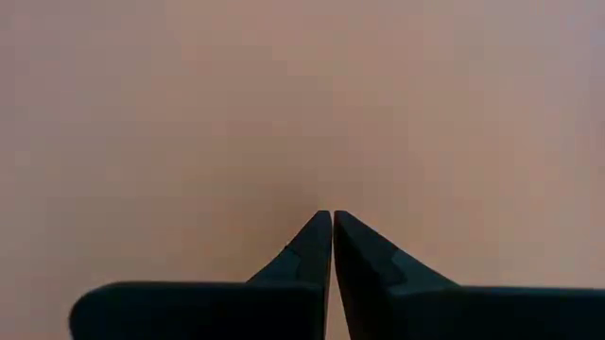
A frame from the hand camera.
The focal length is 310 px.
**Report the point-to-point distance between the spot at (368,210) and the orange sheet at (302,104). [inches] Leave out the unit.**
2.0

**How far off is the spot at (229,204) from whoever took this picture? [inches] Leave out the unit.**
4.5

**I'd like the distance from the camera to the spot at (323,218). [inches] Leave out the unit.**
3.8

